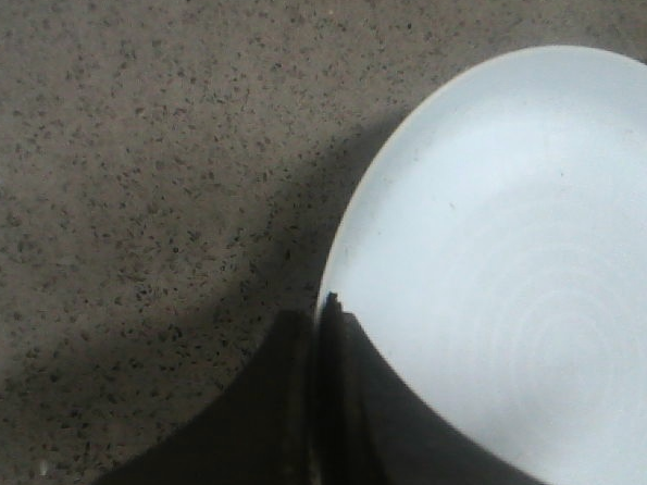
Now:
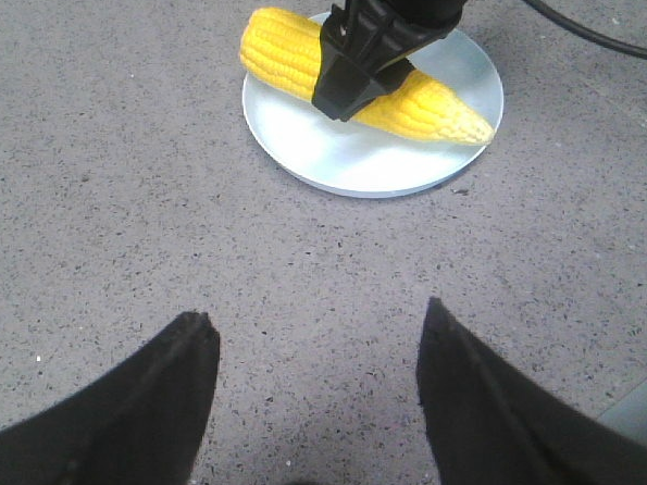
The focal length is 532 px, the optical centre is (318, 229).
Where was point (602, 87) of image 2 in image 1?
out of view
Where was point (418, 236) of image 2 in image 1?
out of view
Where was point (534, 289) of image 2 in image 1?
out of view
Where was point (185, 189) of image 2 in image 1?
out of view
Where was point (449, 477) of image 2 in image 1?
on the gripper
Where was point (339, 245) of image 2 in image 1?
out of view
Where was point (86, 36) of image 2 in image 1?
out of view
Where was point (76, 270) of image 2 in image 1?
out of view
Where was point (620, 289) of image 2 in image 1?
out of view
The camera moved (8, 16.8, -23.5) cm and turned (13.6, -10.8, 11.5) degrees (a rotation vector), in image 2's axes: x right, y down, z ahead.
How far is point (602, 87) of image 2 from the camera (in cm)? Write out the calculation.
In image 1: out of view, so can't triangulate
Estimated depth ≈ 40.1 cm
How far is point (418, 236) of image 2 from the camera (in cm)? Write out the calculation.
In image 1: out of view, so can't triangulate
Estimated depth ≈ 33.5 cm
